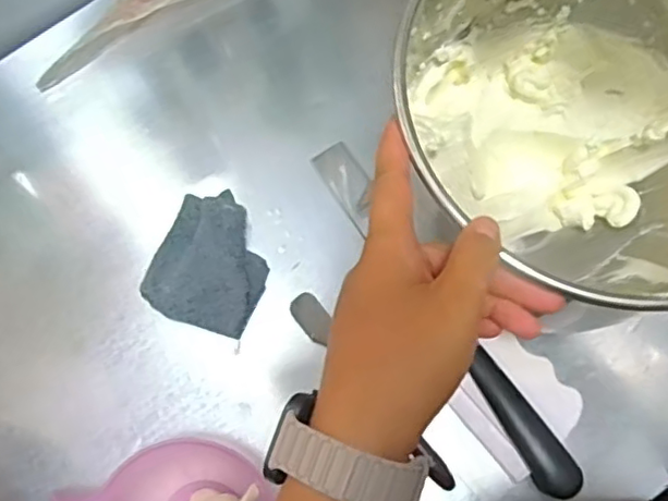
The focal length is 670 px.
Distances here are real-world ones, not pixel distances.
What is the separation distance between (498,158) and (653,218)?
0.118 m

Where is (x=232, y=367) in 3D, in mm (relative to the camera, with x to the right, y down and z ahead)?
(-80, 93, 513)

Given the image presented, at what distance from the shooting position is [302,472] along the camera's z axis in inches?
9.99

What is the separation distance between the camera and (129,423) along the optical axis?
1.627 ft

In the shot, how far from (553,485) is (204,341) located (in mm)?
277

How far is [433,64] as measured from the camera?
475 mm

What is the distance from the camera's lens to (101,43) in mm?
568

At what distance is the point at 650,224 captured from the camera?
19.43 inches

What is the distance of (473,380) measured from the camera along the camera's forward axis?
498mm

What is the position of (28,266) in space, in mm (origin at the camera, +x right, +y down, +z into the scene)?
(-251, 14, 534)

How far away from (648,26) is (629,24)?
1.2 cm

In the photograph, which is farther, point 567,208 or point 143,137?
point 143,137

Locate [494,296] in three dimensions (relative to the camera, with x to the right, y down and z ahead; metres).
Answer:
(0.076, 0.023, 0.321)

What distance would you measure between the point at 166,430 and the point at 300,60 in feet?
1.804

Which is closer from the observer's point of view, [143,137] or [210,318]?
[210,318]

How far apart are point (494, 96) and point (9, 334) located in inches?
16.62

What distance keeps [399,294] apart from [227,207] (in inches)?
10.70

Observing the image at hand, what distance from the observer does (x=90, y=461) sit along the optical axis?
0.489 meters

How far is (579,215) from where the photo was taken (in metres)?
0.518

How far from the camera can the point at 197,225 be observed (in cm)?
50.7
